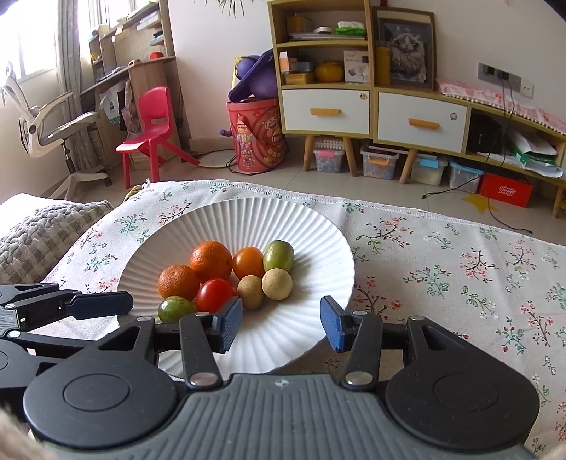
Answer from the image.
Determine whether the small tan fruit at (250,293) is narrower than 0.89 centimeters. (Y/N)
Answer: N
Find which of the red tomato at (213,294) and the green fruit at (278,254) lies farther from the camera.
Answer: the green fruit
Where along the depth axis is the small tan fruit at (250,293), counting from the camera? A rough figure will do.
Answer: 21 centimeters
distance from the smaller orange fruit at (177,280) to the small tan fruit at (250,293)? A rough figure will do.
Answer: 6 centimeters
